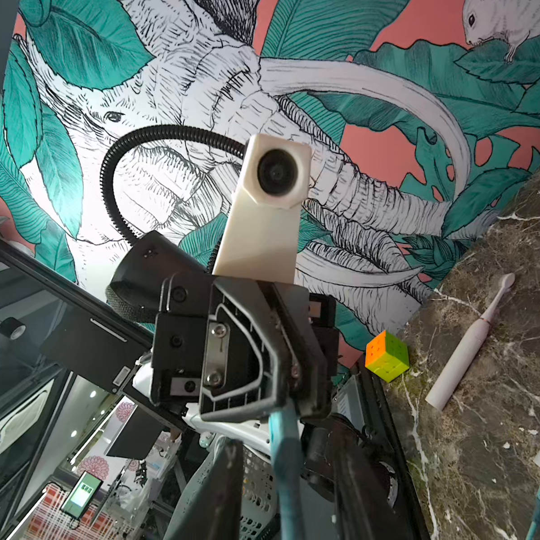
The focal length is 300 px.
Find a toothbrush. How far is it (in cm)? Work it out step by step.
Location: (468, 347)
Edges: (432, 405), (512, 273)
Span in pixels = sqrt((512 - 432)^2 + (405 - 273)^2) = 154 px
Physical span ≈ 20.9 cm
Depth = focal length * physical span / span in pixels = 300 * 20.9 / 154 = 40.7 cm
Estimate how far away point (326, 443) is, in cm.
38.8
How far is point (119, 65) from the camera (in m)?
0.559
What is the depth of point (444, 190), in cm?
60.1
